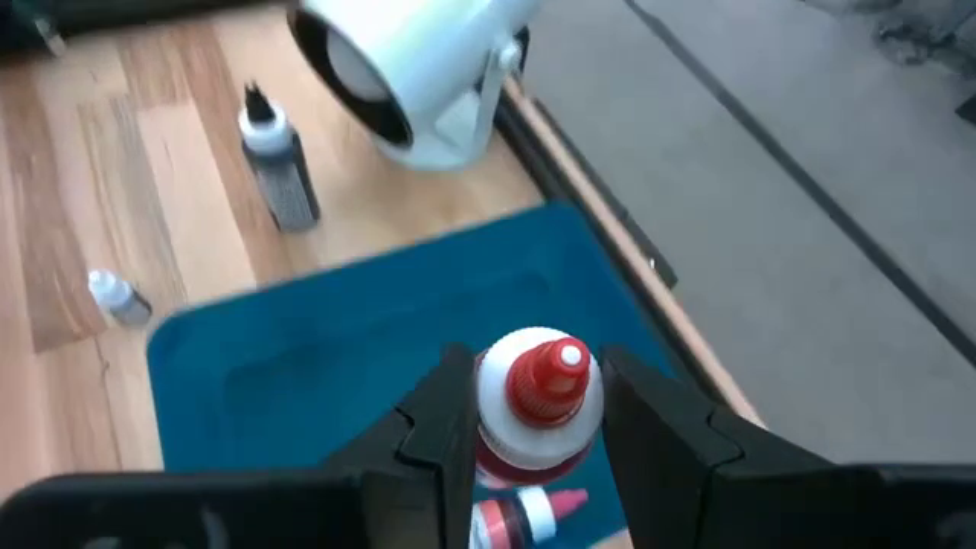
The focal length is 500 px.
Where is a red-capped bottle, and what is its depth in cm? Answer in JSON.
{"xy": [540, 383], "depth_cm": 8.7}
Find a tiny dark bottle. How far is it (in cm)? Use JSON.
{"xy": [269, 136], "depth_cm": 28.6}
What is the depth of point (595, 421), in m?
0.099
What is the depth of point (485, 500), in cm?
26.9
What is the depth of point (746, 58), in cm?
203.2
